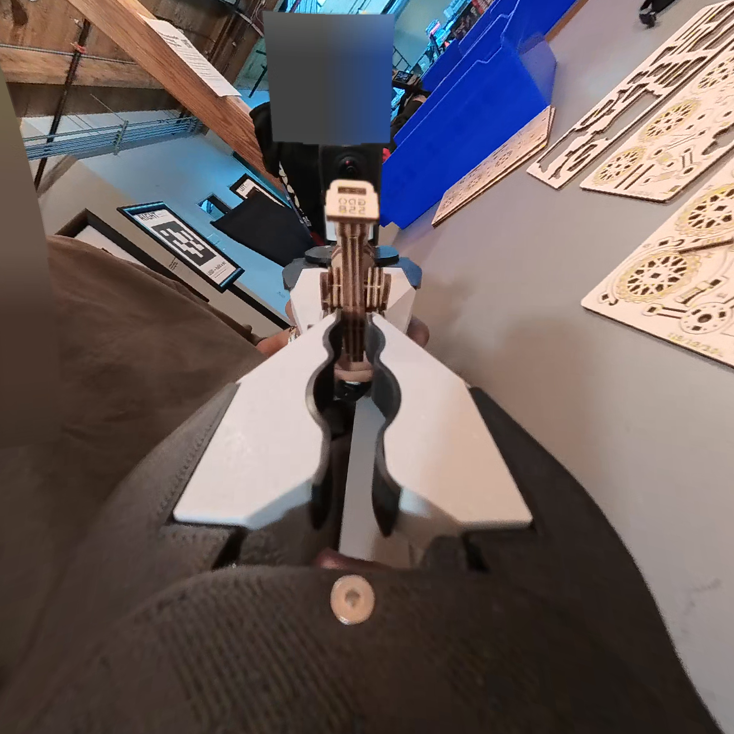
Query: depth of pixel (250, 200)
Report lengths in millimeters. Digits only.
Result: 1462
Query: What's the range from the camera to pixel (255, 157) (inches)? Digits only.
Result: 71
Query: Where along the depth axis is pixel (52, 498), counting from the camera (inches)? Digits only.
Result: 8
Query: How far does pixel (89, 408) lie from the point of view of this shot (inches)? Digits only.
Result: 9
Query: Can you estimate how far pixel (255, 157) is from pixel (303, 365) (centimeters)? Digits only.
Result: 210
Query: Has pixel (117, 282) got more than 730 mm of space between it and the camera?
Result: No
